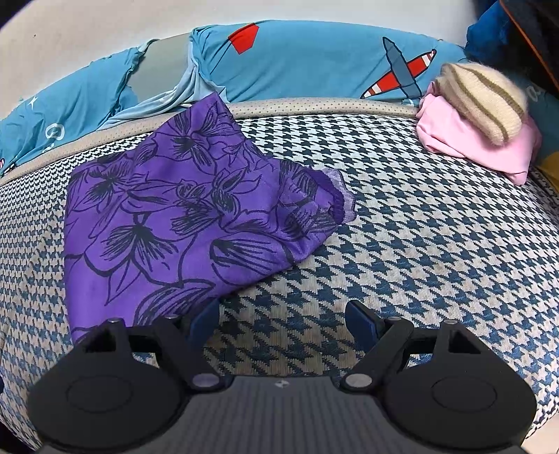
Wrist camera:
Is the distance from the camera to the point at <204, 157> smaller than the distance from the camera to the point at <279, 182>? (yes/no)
no
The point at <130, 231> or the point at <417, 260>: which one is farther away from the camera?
The point at <417, 260> is further.
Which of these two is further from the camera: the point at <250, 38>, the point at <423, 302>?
The point at <250, 38> is deeper.
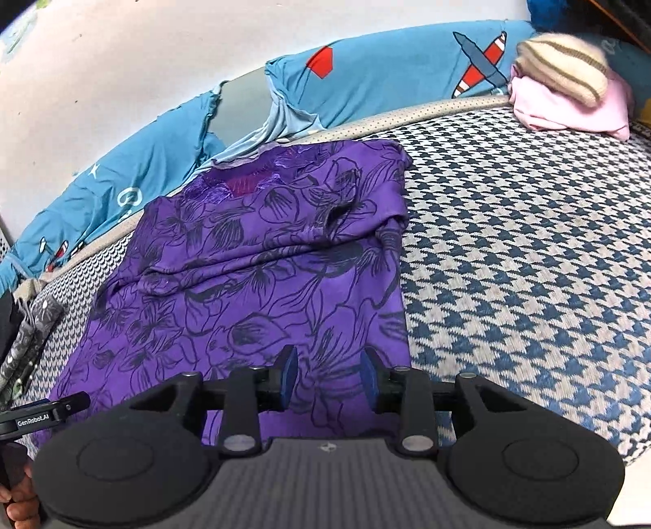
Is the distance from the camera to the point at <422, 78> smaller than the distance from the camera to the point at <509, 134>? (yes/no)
no
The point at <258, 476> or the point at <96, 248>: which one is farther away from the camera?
The point at <96, 248> is further.
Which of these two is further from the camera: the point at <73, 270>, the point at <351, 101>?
The point at <73, 270> is deeper.
